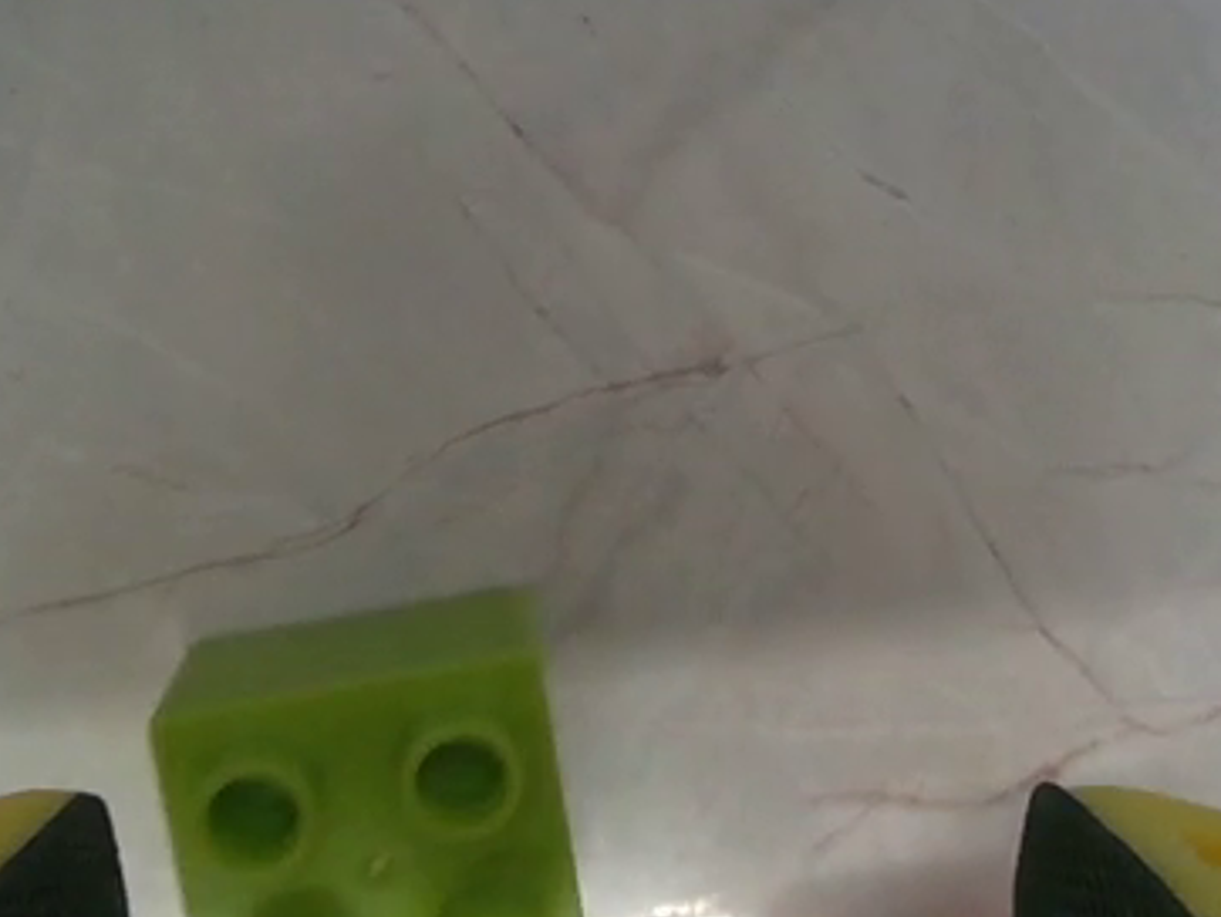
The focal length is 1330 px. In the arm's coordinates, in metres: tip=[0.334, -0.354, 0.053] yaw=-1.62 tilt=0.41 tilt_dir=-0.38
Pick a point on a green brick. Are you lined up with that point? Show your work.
Green brick: pixel (355, 766)
Spot straight below the gripper: (543, 784)
Offset right in the image ≈ -0.015 m
Offset up in the image ≈ 0.001 m
Image right, in the arm's axes = (cos(yaw), sin(yaw)) = (cos(-1.62), sin(-1.62)) = (-0.049, -0.999)
Image up, in the arm's axes = (-sin(yaw), cos(yaw)) = (0.999, -0.049)
Move = offset right * image right + offset up * image up = -0.015 * (-0.049, -0.999) + 0.001 * (0.999, -0.049) = (0.002, 0.015) m
Target = tip + move = (0.334, -0.354) + (0.002, 0.015) = (0.336, -0.339) m
Length of the move = sqrt(0.002^2 + 0.015^2) = 0.015 m
Lined up (within 0.02 m)? 0.015 < 0.02, so yes
